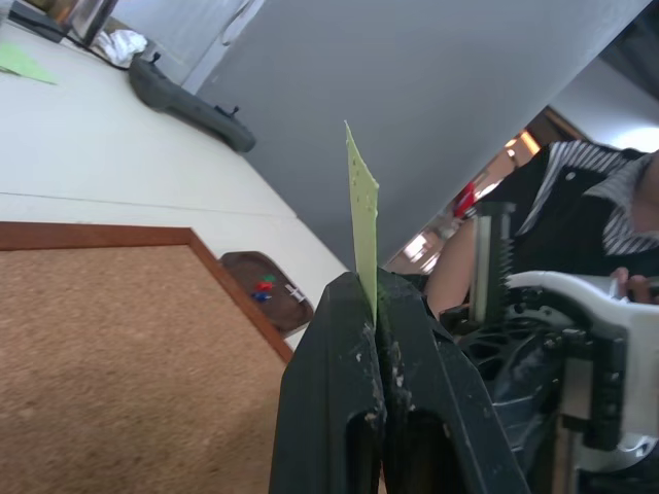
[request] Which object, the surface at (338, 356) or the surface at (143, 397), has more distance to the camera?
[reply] surface at (143, 397)
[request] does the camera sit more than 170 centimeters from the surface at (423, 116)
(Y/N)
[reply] N
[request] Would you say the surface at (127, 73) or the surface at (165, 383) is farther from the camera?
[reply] surface at (127, 73)
